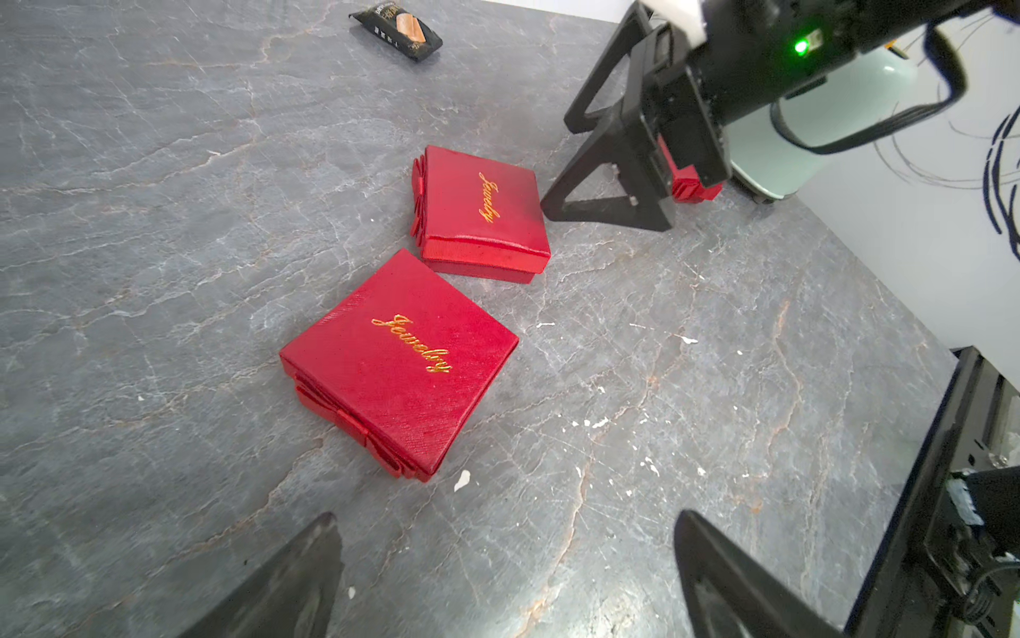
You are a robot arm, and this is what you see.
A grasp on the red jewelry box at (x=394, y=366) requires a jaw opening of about 0.082 meters.
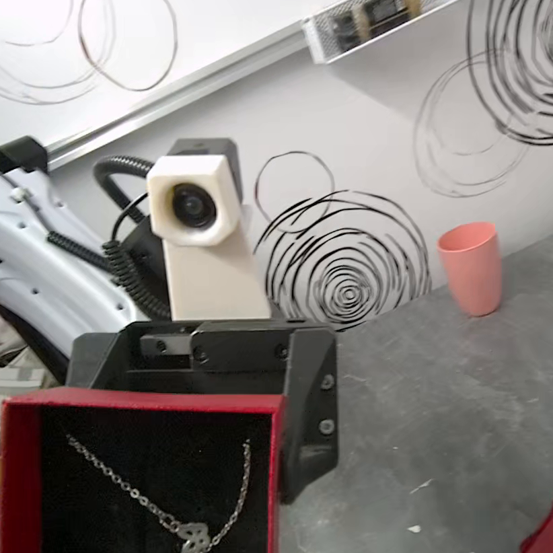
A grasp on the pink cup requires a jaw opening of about 0.068 meters.
